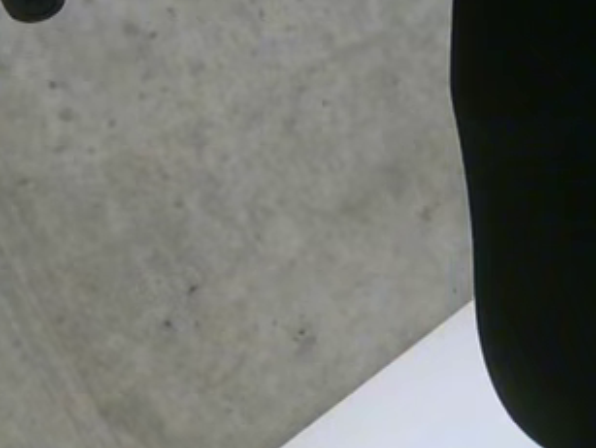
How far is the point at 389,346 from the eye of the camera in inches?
30.59

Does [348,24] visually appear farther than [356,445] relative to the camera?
Yes

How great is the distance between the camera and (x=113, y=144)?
668 mm

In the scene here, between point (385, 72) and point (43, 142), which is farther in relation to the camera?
point (385, 72)

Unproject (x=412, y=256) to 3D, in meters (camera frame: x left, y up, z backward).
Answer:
(-0.120, -0.035, -0.809)

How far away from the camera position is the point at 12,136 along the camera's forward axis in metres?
0.63

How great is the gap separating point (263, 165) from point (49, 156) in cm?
20.3

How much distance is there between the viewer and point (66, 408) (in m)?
0.61

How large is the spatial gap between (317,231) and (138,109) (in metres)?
0.21

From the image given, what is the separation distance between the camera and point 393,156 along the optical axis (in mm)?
819

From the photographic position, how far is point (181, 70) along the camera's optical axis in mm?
711

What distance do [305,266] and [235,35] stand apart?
0.774 ft

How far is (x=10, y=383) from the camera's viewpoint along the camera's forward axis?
0.59 metres

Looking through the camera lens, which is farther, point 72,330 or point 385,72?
point 385,72

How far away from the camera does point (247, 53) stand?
0.75 m

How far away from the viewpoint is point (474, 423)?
1.783 feet

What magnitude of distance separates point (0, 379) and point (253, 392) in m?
0.22

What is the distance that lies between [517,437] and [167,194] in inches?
14.22

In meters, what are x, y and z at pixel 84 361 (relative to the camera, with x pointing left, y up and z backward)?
(0.178, -0.115, -0.625)

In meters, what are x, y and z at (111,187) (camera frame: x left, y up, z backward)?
(0.163, 0.032, -0.660)

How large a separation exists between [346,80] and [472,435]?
412 millimetres
